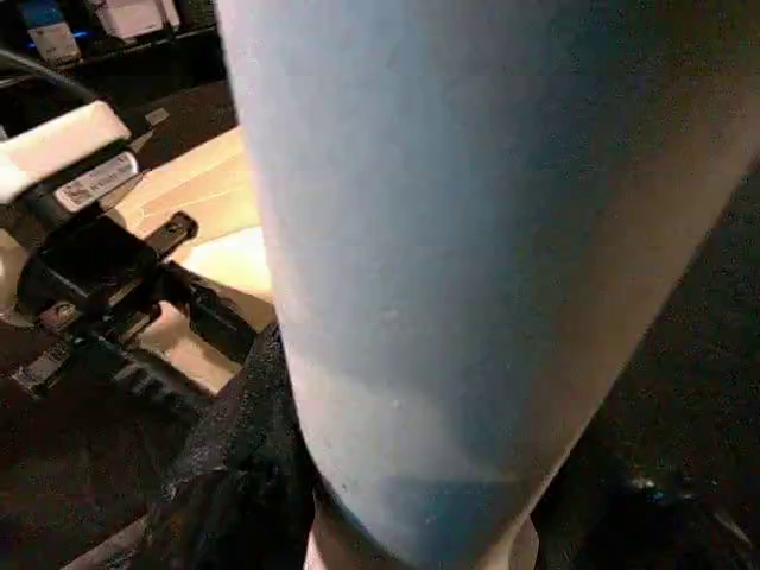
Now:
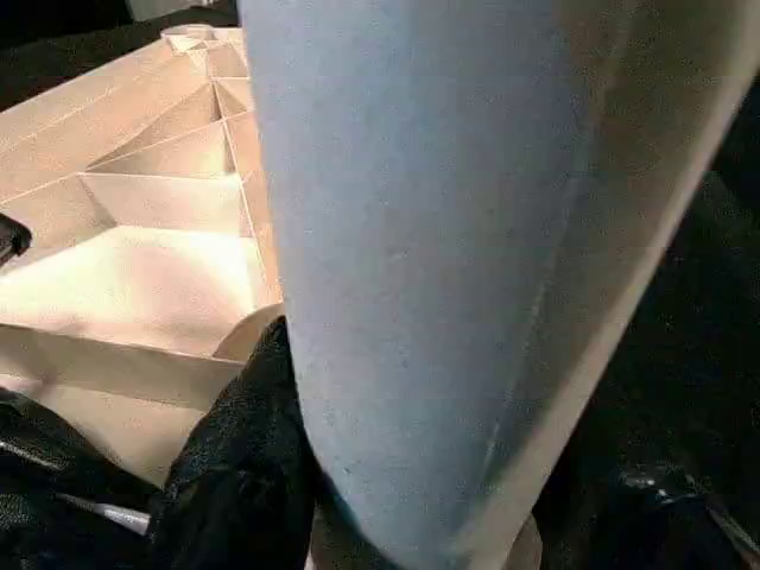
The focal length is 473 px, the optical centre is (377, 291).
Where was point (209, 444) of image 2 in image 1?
on the gripper
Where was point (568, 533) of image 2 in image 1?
on the gripper
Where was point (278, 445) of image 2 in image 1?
on the gripper
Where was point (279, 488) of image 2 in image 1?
on the gripper
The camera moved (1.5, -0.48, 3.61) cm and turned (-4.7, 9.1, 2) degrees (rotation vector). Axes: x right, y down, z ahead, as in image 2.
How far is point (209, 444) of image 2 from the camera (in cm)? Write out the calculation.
Match in image 1: it moves with the camera, so can't triangulate
Depth ≈ 6.7 cm
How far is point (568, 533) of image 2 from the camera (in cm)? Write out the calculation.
Match in image 1: it moves with the camera, so can't triangulate
Depth ≈ 7.5 cm
